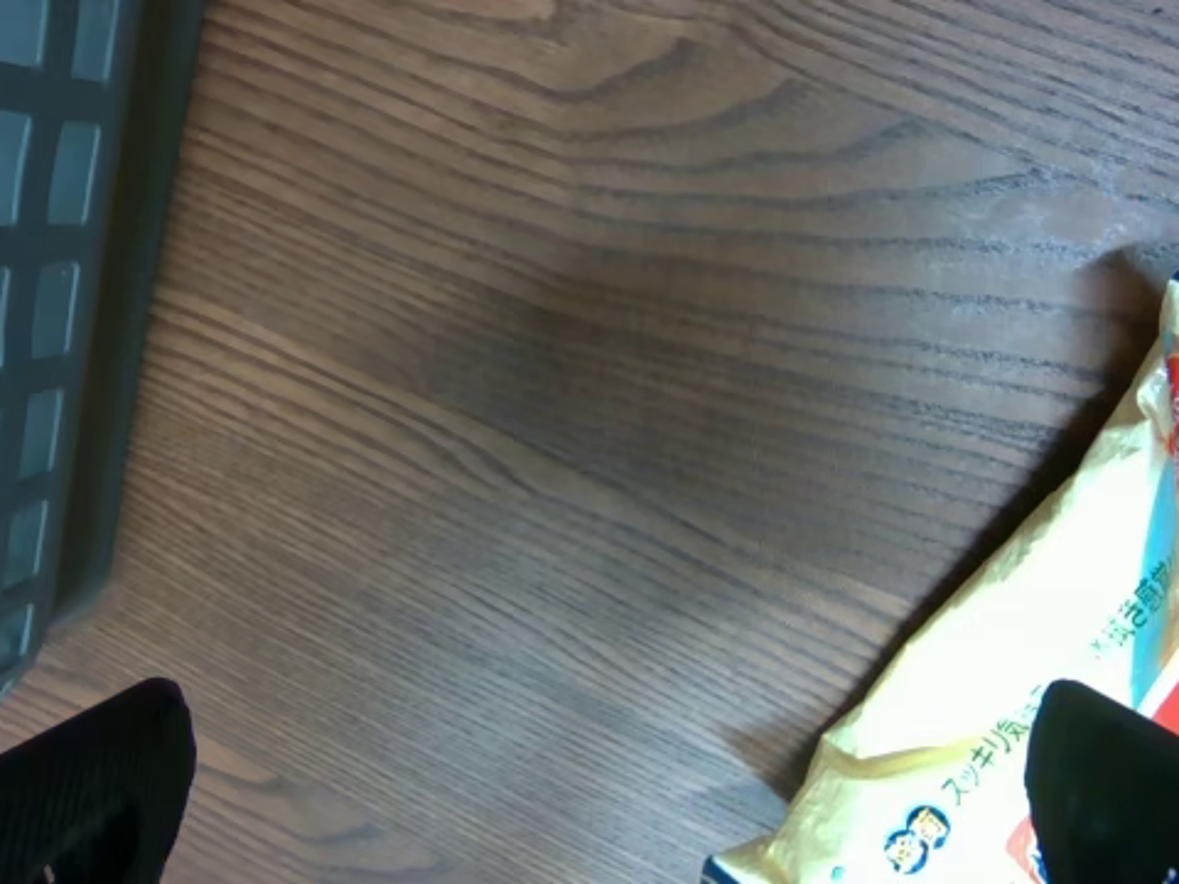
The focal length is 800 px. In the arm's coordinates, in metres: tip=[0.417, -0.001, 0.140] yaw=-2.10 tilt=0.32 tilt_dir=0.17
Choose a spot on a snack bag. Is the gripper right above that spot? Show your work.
Snack bag: pixel (1177, 588)
Going straight down, the gripper lands at: (696, 457)
Gap right in the image ≈ 0.114 m
Gap up in the image ≈ -0.016 m
Image right, in the arm's axes = (cos(yaw), sin(yaw)) = (cos(-2.10), sin(-2.10)) = (-0.505, -0.863)
Image up, in the arm's axes = (-sin(yaw), cos(yaw)) = (0.863, -0.505)
Move = gap right × image right + gap up × image up = 0.114 × (-0.505, -0.863) + (-0.016) × (0.863, -0.505) = (-0.071, -0.090) m
Target = tip + move = (0.417, -0.001) + (-0.071, -0.090) = (0.346, -0.091) m
Length of the move = √((-0.071)² + (-0.090)²) = 0.115 m
Lined up (within 0.02 m)? 0.115 ≥ 0.02, so no
